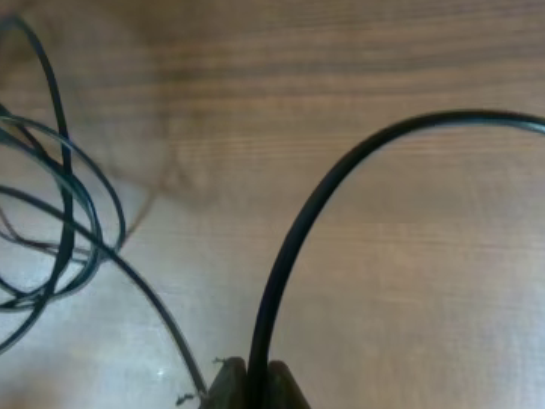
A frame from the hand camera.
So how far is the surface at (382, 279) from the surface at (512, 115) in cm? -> The surface at (382, 279) and the surface at (512, 115) are 9.9 cm apart.
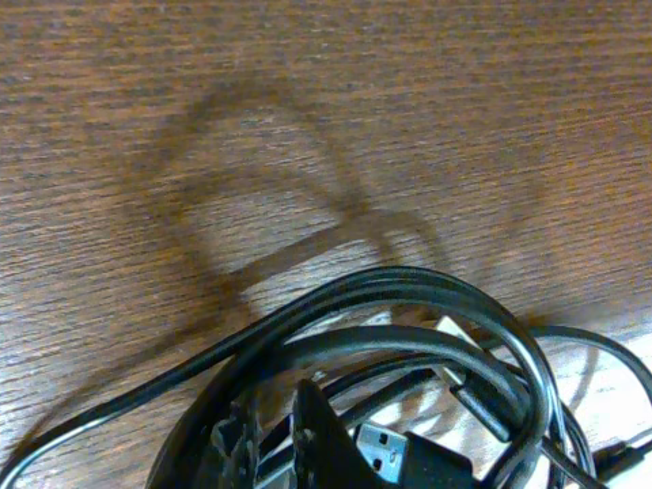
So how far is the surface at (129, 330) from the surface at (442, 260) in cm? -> The surface at (129, 330) and the surface at (442, 260) are 7.2 cm apart.
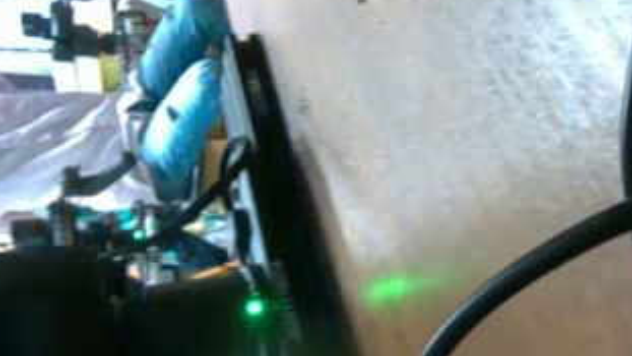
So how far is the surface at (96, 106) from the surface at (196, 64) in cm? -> The surface at (96, 106) and the surface at (196, 64) are 27.7 cm apart.
